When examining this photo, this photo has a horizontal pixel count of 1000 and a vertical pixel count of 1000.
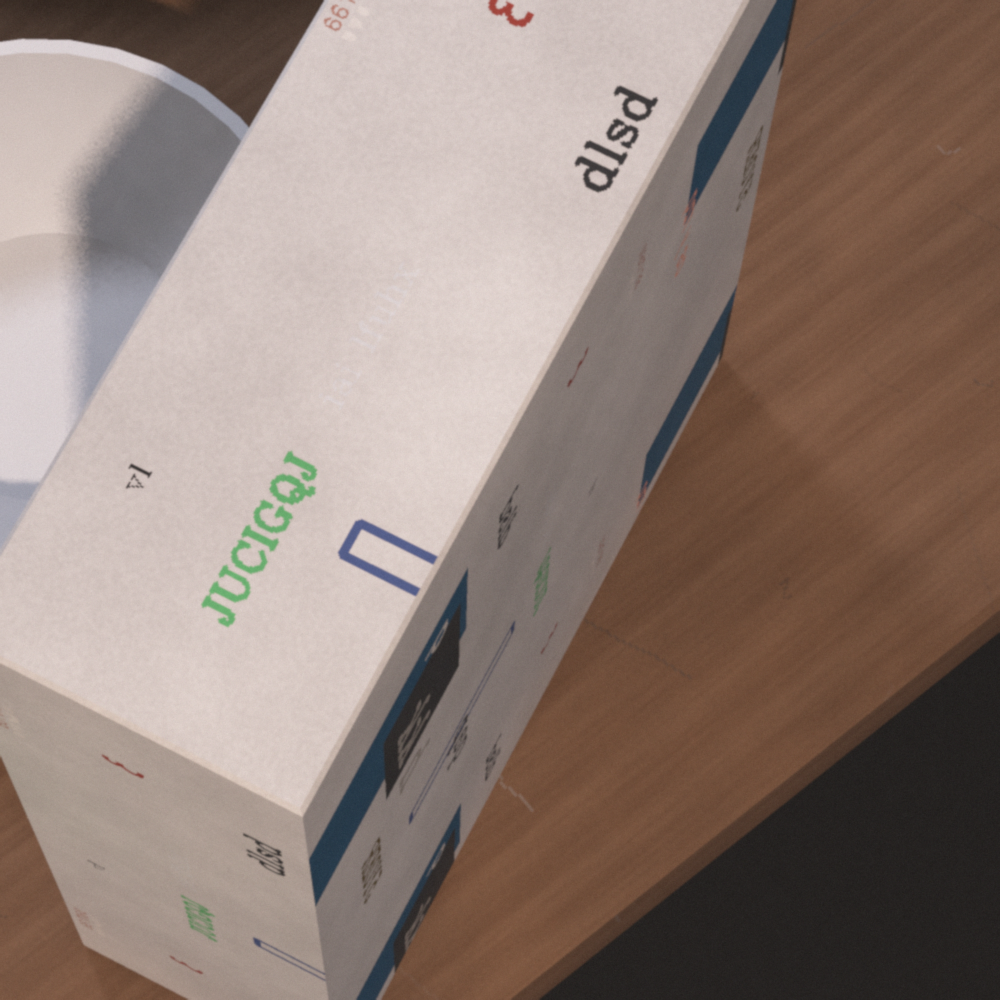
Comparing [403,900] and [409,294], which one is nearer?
[409,294]

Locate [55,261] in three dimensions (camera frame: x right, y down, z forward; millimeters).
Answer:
(-92, -49, 749)

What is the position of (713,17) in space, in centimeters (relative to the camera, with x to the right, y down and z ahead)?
(3.2, -7.2, 54.1)

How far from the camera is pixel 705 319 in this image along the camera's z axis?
687 mm

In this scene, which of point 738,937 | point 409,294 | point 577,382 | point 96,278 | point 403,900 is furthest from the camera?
point 738,937

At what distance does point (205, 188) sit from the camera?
2.414 ft

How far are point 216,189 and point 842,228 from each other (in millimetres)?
255

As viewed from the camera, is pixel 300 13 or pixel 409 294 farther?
pixel 300 13

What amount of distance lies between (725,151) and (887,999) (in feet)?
3.47

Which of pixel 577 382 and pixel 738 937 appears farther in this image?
pixel 738 937

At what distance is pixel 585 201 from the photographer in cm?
53.1

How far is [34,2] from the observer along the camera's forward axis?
0.77 m

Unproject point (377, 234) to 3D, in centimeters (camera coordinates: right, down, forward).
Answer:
(-1.8, -3.9, 52.9)

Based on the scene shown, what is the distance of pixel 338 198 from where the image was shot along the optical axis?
1.740ft

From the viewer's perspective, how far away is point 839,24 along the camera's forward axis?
77.4 centimetres

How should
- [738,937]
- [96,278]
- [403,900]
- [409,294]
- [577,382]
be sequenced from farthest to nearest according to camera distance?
[738,937], [96,278], [403,900], [577,382], [409,294]

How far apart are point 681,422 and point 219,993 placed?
0.15 meters

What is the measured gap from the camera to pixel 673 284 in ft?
2.02

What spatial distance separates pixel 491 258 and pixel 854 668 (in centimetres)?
22.4

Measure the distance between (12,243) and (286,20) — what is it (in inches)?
3.06

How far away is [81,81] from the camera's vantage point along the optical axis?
0.73 meters

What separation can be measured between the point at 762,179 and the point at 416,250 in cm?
24.6

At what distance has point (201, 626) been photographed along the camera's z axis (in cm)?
50.9
